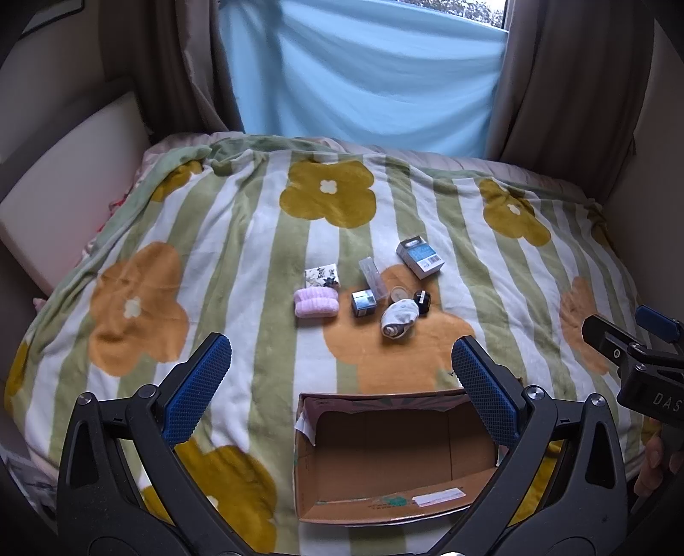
Guess how far the point at column 557, row 366 is from the lens.
(A) 30.4 cm
(B) 46.8 cm
A
